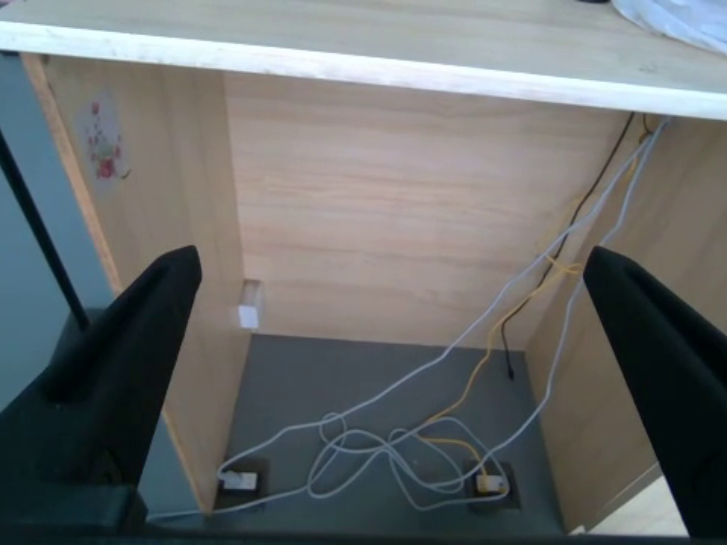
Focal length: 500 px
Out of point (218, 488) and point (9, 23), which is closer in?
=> point (9, 23)
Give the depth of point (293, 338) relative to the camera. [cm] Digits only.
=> 129.3
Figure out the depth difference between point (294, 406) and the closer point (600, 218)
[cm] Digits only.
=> 17.6
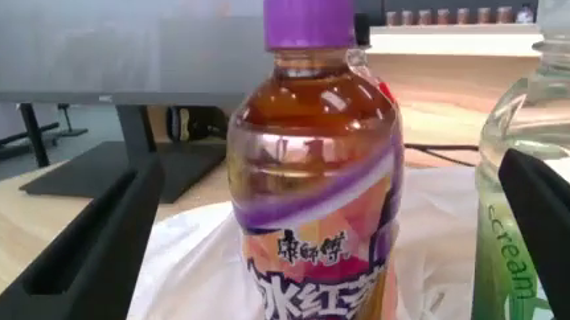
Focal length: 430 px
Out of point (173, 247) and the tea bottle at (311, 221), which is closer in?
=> tea bottle at (311, 221)
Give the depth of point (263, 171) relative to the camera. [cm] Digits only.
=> 13.2
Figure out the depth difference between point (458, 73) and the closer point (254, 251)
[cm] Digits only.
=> 29.4
